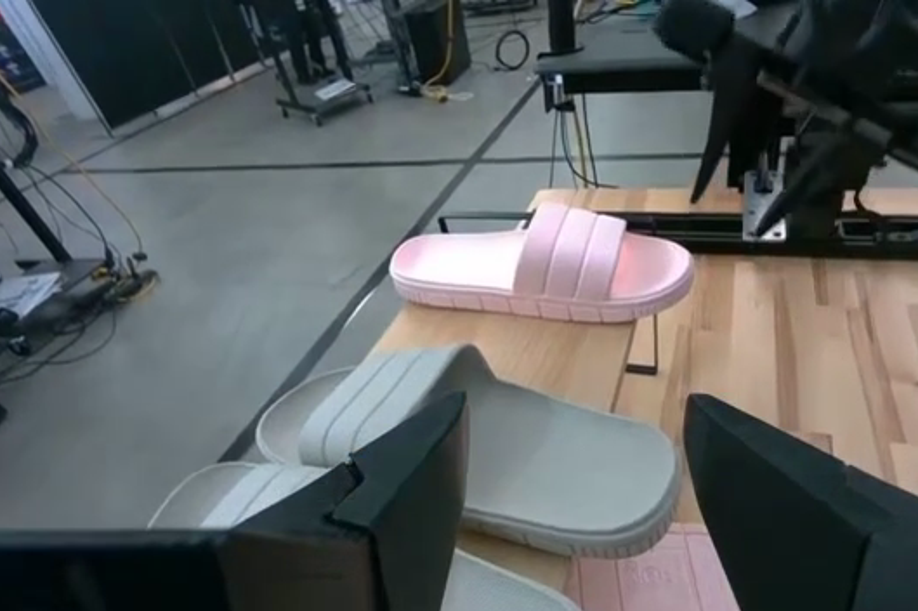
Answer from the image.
Q: Estimate the left/right move needed to align the gripper with the wide strap near column 377, row 396. No need to be exact.
A: Left: 0.10 m
Q: does the grey slide near column 575, row 467 fall within 0.33 m of gripper tips
A: Yes
Q: How far must the end effector move forward until its tips are level with the wide strap near column 377, row 396? No need to be exact.
A: 0.19 m
